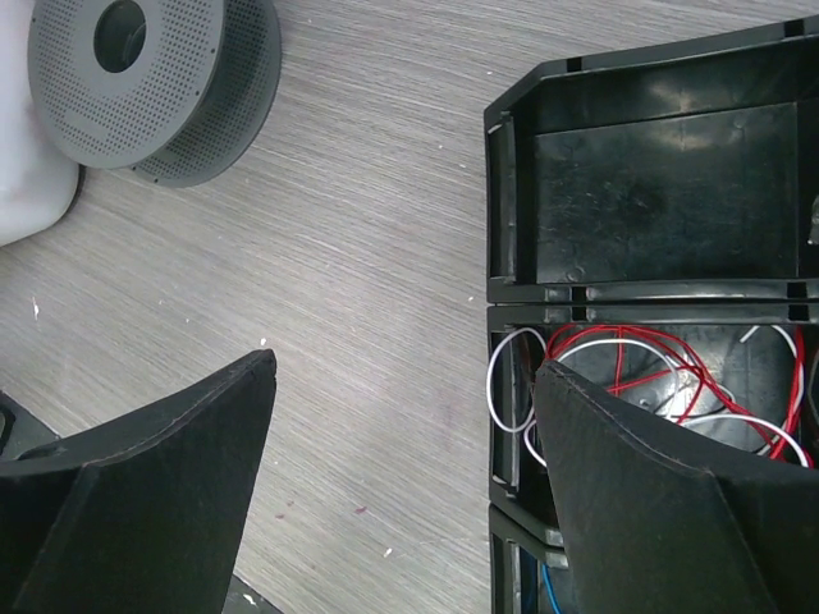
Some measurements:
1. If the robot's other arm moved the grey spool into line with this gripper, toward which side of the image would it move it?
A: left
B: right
B
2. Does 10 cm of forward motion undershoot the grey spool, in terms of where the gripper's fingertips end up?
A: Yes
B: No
A
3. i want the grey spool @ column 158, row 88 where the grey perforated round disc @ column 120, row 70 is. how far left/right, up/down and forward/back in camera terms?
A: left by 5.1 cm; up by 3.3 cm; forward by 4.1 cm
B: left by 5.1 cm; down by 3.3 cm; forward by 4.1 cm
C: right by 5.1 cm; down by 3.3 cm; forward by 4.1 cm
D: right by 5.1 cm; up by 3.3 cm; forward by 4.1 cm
A
